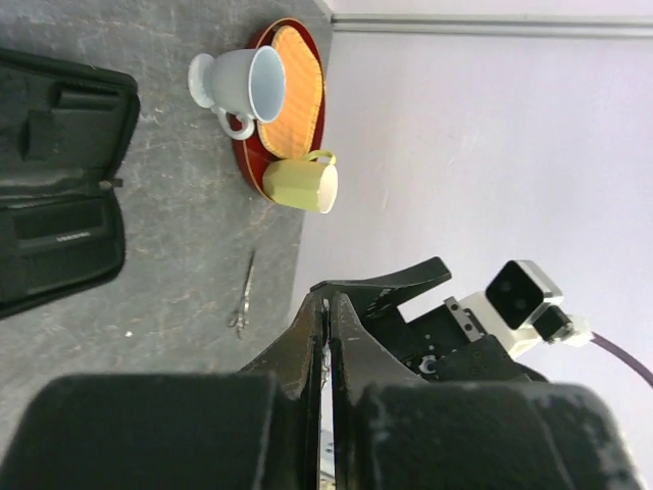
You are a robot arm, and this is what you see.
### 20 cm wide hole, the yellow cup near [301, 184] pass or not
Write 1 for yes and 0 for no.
1

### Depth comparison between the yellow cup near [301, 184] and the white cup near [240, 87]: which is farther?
the yellow cup

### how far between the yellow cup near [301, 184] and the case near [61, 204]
35 cm

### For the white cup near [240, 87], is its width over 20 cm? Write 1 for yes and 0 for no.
0

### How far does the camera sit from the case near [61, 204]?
36 cm

